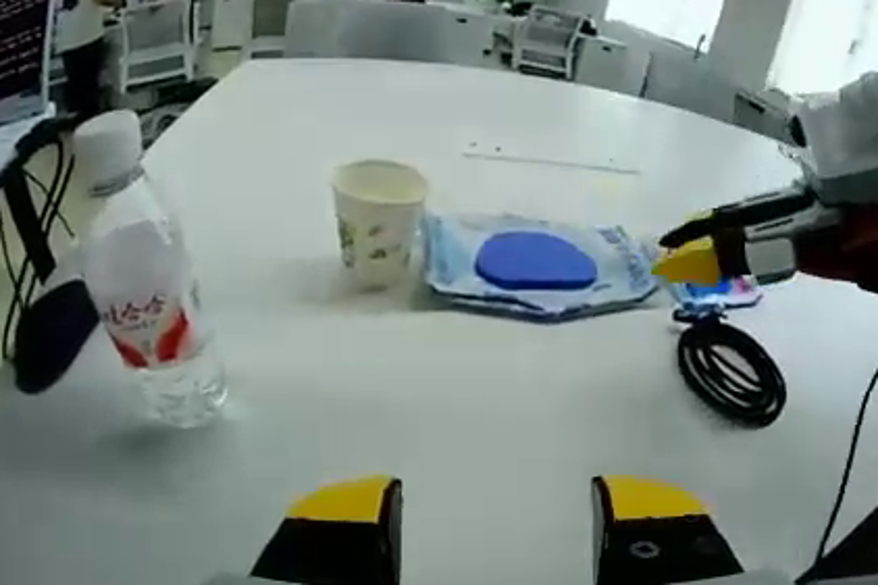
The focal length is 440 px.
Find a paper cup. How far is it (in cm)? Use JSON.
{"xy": [375, 186], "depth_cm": 31.4}
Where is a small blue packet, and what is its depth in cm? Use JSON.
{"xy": [612, 261], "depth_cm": 40.2}
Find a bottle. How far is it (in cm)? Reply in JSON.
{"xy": [136, 259], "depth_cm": 13.1}
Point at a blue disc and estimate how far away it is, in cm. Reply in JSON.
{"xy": [519, 261], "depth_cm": 37.5}
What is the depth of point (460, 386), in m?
0.28
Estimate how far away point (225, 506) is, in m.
0.17
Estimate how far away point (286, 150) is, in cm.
48.8
